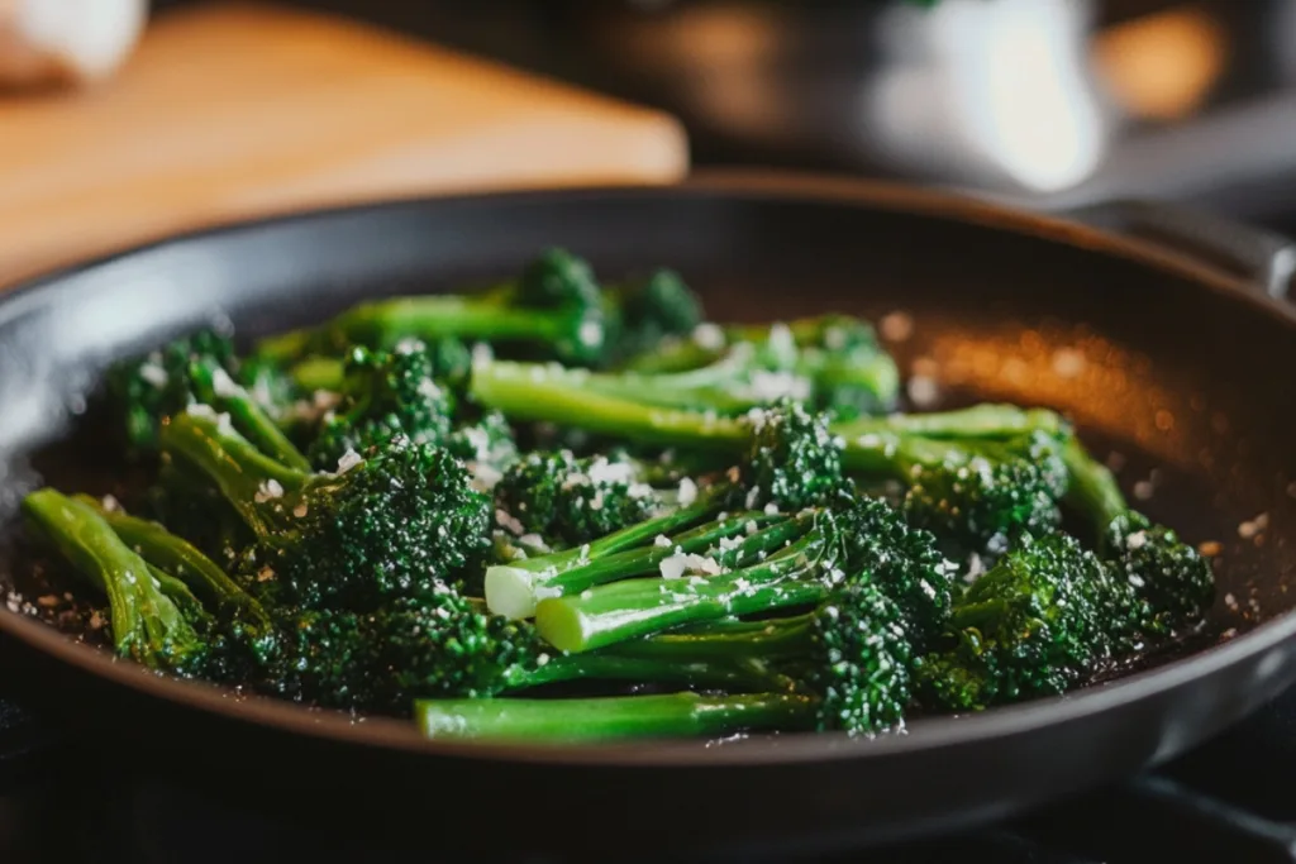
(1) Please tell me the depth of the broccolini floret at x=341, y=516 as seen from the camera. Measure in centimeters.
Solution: 47.1 cm.
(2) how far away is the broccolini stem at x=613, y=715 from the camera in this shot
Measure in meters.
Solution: 0.439 m.
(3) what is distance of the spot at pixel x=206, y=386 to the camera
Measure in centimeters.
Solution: 55.5 cm.
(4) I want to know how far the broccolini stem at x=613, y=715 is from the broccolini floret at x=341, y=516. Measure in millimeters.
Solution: 76 mm.
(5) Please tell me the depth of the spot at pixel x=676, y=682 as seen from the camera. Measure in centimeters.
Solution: 46.5 cm.
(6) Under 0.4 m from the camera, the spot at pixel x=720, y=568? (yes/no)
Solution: No.
